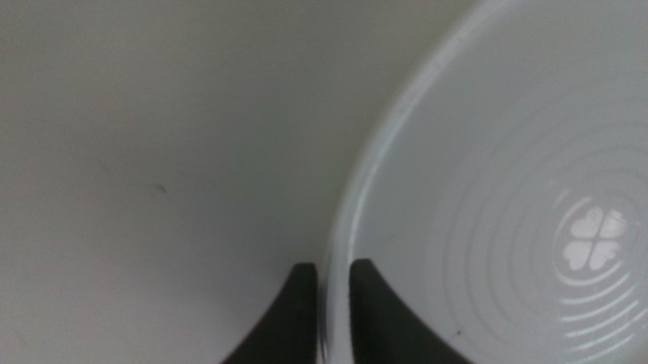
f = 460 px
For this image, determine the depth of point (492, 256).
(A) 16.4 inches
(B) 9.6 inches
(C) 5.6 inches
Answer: C
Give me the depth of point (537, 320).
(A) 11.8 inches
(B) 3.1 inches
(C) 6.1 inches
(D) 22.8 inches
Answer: C
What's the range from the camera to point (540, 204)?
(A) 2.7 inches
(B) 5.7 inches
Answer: B
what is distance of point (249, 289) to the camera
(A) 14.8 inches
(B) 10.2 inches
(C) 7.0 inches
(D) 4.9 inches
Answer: D
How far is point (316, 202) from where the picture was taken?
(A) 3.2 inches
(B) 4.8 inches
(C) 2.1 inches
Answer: B
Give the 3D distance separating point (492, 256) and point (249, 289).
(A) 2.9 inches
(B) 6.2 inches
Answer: A
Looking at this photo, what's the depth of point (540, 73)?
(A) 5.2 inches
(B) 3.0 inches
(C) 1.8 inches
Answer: A
